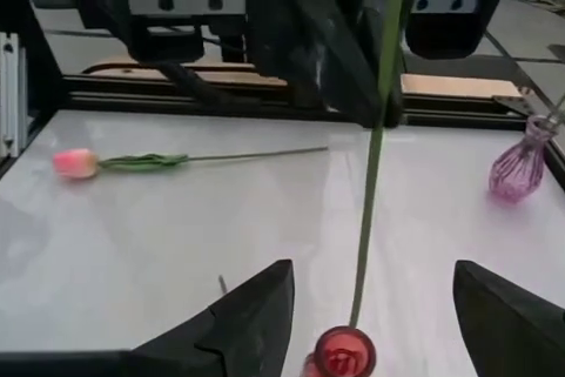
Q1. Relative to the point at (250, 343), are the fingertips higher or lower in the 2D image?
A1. higher

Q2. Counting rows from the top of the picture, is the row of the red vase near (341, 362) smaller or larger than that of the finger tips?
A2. larger

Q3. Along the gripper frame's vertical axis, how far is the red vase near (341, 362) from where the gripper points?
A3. 104 mm down

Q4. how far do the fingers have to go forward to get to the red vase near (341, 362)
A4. ~83 mm

